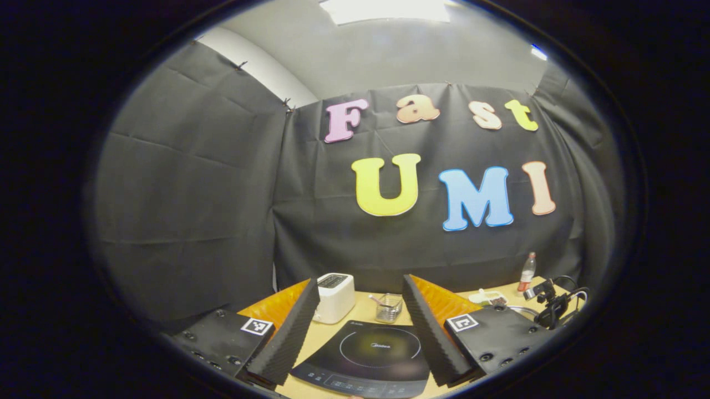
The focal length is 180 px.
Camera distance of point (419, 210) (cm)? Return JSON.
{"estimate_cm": 80.1}
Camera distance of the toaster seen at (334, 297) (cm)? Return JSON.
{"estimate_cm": 51.3}
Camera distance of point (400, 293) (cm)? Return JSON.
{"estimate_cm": 75.7}
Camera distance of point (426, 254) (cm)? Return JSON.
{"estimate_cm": 75.0}
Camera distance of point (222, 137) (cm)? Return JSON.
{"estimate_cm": 68.7}
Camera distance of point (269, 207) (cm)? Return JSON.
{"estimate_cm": 99.2}
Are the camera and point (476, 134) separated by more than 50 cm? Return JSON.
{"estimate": true}
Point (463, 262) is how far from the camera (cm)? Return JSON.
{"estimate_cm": 67.8}
